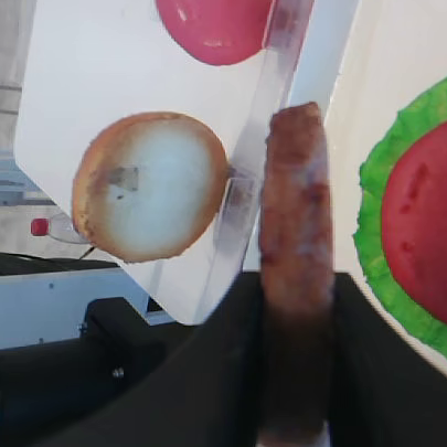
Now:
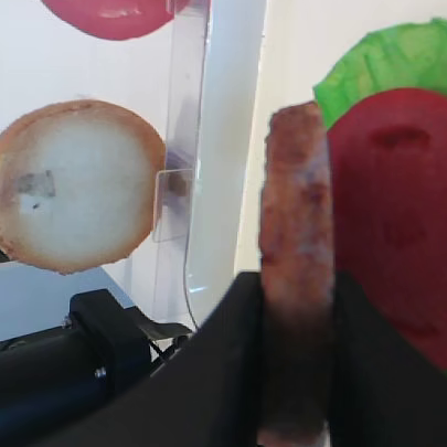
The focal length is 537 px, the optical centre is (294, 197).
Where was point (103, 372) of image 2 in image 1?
[121, 372]
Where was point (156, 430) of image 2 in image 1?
on the gripper
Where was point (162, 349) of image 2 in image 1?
hidden
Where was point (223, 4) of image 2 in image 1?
[312, 44]
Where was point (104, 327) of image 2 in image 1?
[123, 332]
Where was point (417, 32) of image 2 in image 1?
out of view
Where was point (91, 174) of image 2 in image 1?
[167, 176]
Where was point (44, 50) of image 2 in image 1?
[94, 72]
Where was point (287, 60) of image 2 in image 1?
[360, 93]
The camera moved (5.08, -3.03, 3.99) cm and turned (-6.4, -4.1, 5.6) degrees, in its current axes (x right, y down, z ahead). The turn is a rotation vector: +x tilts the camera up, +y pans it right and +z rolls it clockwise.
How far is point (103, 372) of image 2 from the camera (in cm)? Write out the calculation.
Same point in image 1: (121, 372)
Lens distortion: small
With the camera's turn undone = (121, 372) rotated by (6.4, 4.1, -5.6) degrees = (181, 318)
Shift in x = 181 - 103 = 78 px
Pixels from centre = 181 - 294 = -113 px
Depth = (focal length * move right - pixels from centre * move ahead) / shift = (537 * 5.08 - (-113) * 3.99) / 78 = (2727.96 - (-450.87)) / 78 = 3178.83 / 78 = 40.8 cm
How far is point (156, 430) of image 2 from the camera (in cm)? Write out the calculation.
Same point in image 1: it moves with the camera, so can't triangulate
Depth by eye ≈ 6.1 cm
